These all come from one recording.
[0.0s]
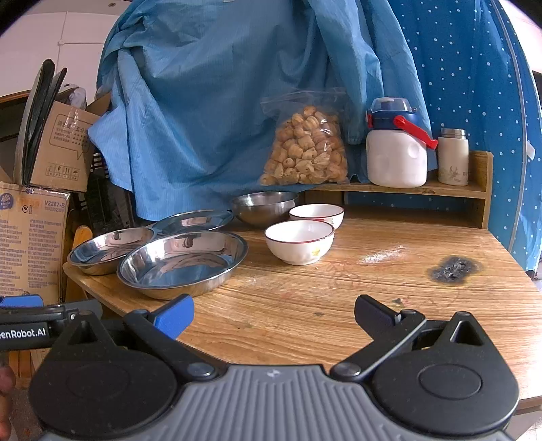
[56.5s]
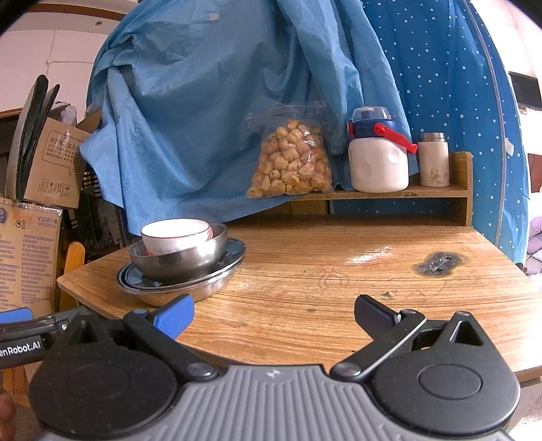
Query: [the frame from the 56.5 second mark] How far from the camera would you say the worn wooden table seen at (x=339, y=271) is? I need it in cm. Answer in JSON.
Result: {"result_cm": 29.2}
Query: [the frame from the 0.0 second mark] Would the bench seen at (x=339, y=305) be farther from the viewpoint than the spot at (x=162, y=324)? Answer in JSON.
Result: {"result": true}
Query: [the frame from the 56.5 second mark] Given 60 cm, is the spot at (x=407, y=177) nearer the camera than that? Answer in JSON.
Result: {"result": true}
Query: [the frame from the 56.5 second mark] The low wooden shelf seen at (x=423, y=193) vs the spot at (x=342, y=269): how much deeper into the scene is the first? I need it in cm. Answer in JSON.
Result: {"result_cm": 10.3}
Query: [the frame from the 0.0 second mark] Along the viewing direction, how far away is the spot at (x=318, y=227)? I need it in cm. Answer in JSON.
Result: {"result_cm": 34.0}
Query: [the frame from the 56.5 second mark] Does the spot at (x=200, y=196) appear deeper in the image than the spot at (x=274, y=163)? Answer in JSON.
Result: {"result": true}
